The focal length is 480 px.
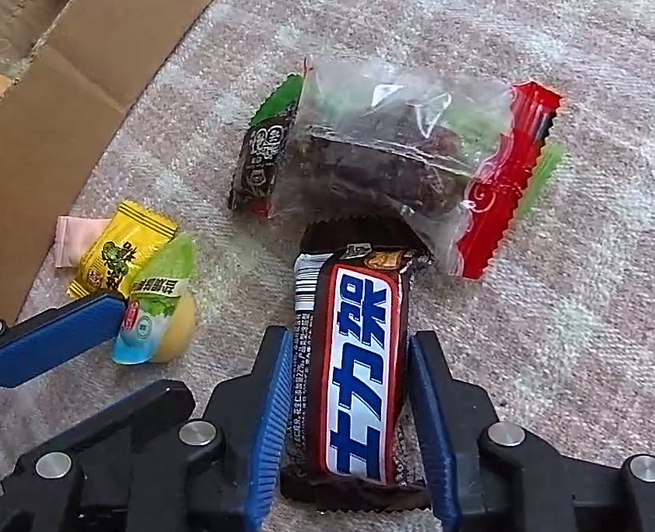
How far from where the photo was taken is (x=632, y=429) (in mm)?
101

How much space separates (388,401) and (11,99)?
0.535ft

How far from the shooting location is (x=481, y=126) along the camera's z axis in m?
0.111

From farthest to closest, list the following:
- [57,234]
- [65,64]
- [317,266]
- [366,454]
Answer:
[57,234] → [65,64] → [317,266] → [366,454]

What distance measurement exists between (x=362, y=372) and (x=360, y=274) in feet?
0.081

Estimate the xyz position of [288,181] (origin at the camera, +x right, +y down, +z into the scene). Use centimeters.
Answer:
(-1.1, -2.3, 12.7)

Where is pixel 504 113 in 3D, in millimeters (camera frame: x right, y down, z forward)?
(44, -38, 110)

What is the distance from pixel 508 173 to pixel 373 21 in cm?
9.0

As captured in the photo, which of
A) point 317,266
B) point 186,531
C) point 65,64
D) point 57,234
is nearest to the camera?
point 186,531

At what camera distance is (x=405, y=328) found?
11.9cm

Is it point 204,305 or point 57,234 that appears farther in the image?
point 57,234

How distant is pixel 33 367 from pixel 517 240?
15.7 centimetres

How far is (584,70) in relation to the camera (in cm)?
12.9

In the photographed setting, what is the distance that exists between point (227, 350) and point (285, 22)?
133 millimetres

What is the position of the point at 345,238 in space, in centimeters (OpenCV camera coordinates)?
(0.5, -0.7, 13.1)

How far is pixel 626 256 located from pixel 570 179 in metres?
0.028

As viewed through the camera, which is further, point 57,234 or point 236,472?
point 57,234

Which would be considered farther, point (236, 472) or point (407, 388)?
point (407, 388)

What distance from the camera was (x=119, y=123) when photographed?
7.69 inches

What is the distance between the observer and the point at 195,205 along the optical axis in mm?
170

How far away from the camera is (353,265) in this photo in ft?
0.402

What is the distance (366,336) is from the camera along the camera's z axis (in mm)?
115

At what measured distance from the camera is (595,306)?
11.3 cm
